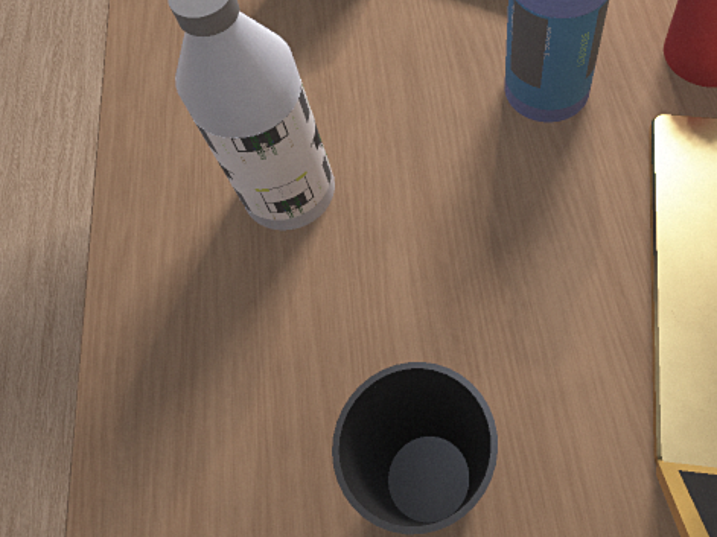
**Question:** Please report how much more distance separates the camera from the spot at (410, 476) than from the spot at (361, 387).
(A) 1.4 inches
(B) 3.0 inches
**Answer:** B

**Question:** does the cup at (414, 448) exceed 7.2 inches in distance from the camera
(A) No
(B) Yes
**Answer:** B

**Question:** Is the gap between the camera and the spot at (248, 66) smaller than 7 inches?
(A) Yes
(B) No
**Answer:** B

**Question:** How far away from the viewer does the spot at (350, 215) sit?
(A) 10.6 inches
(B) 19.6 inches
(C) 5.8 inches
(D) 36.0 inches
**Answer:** B

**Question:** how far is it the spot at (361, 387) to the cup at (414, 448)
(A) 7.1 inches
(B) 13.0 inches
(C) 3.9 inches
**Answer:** C

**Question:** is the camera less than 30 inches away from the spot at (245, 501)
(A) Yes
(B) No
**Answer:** A

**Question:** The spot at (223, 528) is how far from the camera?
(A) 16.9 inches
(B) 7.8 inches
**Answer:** A

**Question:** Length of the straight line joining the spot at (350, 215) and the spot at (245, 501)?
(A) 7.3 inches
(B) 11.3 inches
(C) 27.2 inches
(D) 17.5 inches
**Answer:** A

